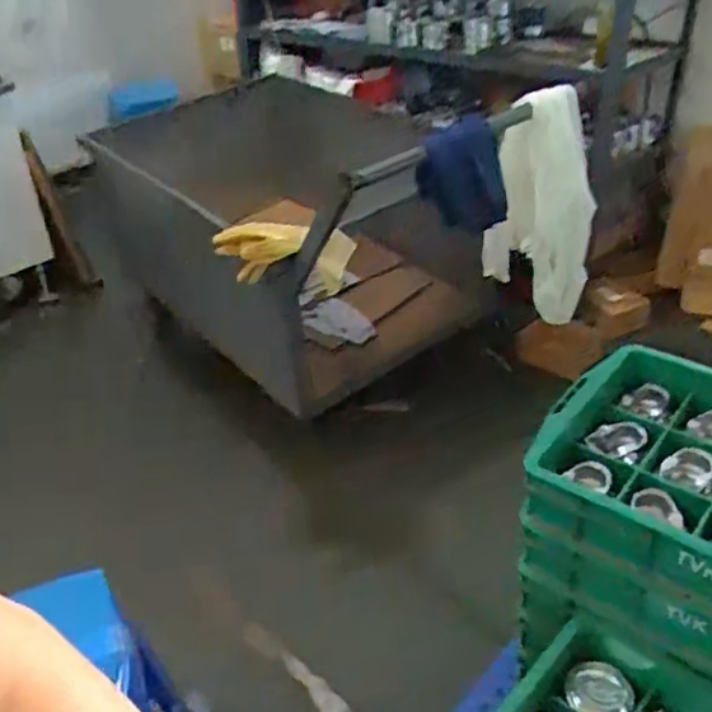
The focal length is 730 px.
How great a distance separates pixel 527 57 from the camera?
2132 millimetres

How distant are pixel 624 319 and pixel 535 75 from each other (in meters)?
0.780

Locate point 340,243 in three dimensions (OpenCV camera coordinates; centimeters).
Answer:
(-3.4, -23.9, 156.3)

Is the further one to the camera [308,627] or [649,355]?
[308,627]

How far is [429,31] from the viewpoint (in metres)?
2.451

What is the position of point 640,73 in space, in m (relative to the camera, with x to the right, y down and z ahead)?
(0.790, -0.787, 2.042)

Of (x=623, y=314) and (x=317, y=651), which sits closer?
(x=317, y=651)

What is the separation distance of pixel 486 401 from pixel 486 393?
0.028m

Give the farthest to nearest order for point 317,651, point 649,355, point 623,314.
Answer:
1. point 623,314
2. point 317,651
3. point 649,355

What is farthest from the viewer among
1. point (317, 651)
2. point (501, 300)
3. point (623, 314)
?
point (623, 314)

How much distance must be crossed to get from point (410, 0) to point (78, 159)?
126.6 cm

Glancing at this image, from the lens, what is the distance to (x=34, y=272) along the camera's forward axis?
236.2 cm

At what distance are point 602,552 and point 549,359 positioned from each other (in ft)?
4.550

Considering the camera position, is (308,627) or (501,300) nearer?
(308,627)

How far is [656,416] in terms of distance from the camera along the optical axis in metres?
1.041

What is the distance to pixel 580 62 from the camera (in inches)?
82.07

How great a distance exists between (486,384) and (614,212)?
26.93 inches

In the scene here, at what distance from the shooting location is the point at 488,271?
179.3 centimetres

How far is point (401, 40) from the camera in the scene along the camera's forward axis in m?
2.472

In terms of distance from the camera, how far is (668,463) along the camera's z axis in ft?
3.115

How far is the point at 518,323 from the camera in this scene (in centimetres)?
204.4

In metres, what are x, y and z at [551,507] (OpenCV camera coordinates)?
(0.246, 0.192, 0.926)

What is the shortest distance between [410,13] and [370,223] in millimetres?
1047
